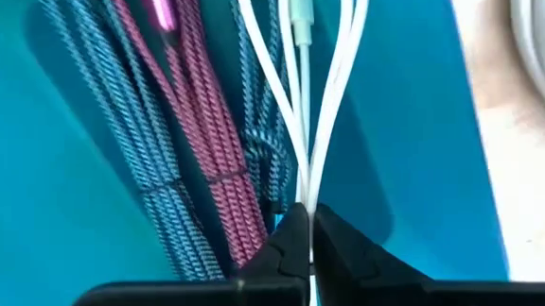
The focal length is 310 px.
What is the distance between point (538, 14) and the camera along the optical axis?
0.411 feet

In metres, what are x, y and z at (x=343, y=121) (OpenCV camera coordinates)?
(0.031, -0.014, 0.133)

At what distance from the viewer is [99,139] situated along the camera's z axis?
0.411ft

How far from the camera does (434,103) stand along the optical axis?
0.443 feet

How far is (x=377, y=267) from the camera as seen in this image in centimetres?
6.2

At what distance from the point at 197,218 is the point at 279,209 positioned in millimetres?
34

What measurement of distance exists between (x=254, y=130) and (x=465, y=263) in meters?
0.143

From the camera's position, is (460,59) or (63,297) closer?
(460,59)

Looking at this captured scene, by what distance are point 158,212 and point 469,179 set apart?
14.6 centimetres

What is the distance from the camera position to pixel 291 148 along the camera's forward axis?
12.5cm

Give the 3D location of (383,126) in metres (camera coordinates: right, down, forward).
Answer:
(0.050, -0.012, 0.136)

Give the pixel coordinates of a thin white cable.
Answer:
(307, 101)

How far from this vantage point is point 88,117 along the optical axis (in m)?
0.122

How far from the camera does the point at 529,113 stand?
140 millimetres

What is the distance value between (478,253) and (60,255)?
21.7 cm

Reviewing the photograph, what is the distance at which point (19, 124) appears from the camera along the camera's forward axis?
12.3cm

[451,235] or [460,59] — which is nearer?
[460,59]
